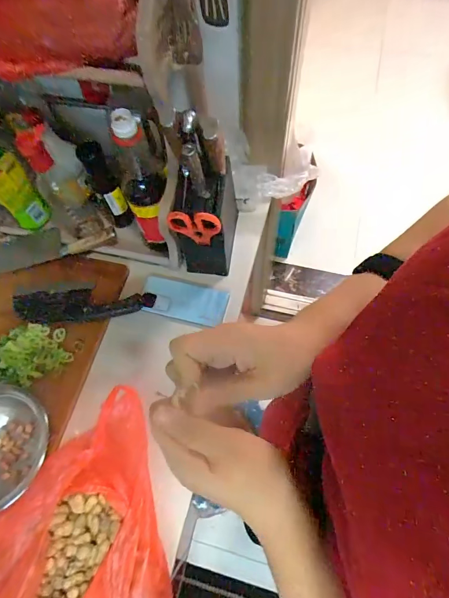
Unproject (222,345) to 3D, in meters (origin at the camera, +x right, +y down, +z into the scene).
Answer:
(-0.002, 0.035, 0.260)

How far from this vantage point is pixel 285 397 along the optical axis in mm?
262

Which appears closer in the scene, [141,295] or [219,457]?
[219,457]

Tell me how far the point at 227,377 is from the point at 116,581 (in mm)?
357

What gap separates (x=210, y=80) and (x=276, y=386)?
1.867ft

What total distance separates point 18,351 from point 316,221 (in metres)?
1.820

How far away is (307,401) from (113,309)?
46.9 centimetres

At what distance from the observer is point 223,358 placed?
0.847 feet

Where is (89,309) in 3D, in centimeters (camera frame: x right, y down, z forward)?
(-24.8, 2.0, 64.5)

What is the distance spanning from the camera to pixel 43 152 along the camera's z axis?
1.942ft

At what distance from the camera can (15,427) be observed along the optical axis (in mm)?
563

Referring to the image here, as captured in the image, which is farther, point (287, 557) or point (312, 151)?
point (312, 151)

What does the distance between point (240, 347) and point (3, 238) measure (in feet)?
2.374

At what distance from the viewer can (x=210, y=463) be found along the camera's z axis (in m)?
0.236

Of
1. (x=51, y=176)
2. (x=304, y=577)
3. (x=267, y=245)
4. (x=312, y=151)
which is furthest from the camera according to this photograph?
(x=267, y=245)

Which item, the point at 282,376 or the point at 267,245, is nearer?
the point at 282,376

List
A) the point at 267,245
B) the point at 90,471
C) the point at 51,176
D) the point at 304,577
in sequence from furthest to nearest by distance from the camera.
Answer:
the point at 267,245 > the point at 51,176 > the point at 90,471 > the point at 304,577

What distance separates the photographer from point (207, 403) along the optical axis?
248 millimetres

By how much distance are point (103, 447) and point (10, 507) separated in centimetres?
12.9

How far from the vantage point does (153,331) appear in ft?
2.069

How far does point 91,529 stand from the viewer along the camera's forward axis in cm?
47.0

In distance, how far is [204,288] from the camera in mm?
666

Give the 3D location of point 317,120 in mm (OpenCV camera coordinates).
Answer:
(347, -663, 1300)
